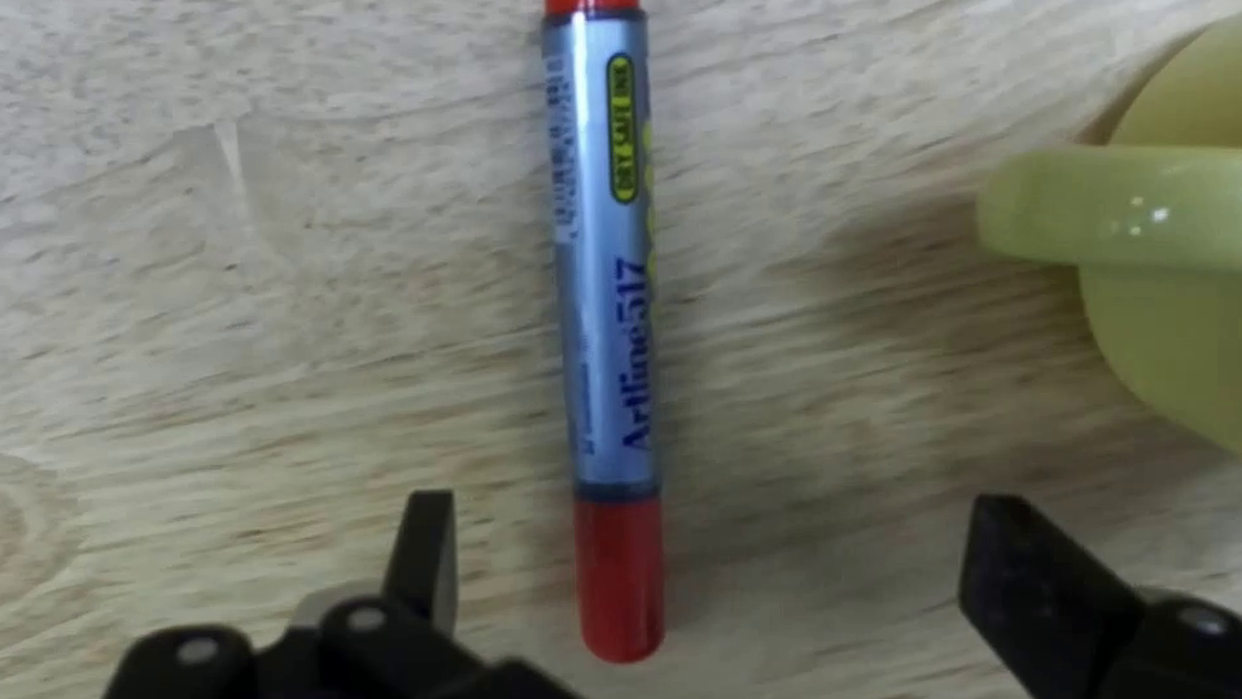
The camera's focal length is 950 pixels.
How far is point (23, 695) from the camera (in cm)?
20.9
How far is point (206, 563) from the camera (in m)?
0.202
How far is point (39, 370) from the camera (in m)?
0.191
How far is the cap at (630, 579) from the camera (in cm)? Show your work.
Physical span ≈ 1.7 cm
Edges: (578, 581), (663, 578)
Span in the image = sqrt((663 - 578)^2 + (581 - 578)^2) = 85 px
Distance = focal length * physical span / span in the image = 950 * 1.7 / 85 = 19.0 cm
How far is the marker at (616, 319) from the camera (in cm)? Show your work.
Physical span ≈ 1.6 cm
Edges: (562, 322), (651, 318)
Span in the image = sqrt((651 - 562)^2 + (322 - 318)^2) = 89 px
Distance = focal length * physical span / span in the image = 950 * 1.6 / 89 = 17.1 cm
